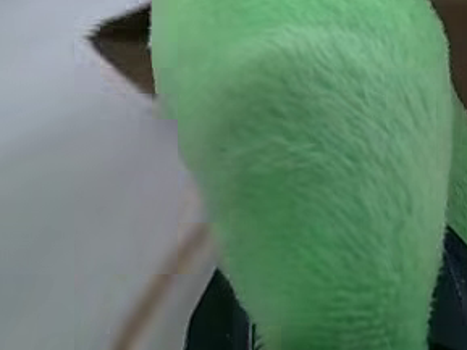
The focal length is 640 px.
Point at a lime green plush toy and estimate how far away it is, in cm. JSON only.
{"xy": [304, 162], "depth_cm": 5.8}
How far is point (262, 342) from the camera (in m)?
0.06
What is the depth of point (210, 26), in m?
0.07
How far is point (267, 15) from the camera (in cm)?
6.4
